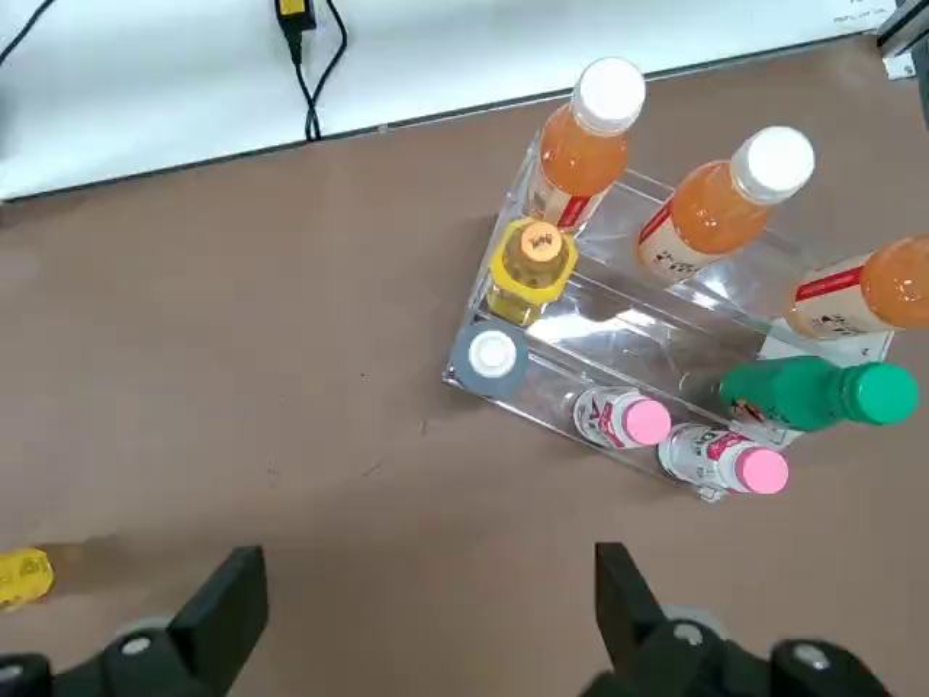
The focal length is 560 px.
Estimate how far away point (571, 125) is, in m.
0.351
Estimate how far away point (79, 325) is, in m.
0.701
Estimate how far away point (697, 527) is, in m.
0.669
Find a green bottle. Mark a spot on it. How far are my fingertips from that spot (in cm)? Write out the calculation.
Where the fingertips would meet: pixel (435, 548), depth ≈ 15.6 cm
Green bottle: pixel (801, 392), depth ≈ 45.5 cm
Ahead = object depth - fingertip depth = 45.5 - 15.6 = 29.9 cm
Right of the fingertips ≈ 28.2 cm
Down from the fingertips ≈ -2.0 cm
Total distance = √(ahead² + right² + down²) = √(29.9² + 28.2² + (-2.0)²) = 41.1 cm
